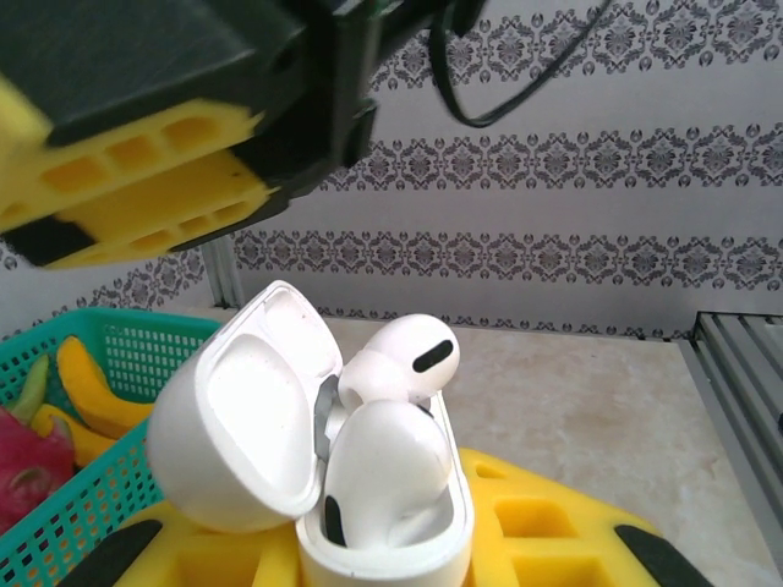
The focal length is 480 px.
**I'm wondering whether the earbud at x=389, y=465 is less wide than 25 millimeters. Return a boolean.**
True

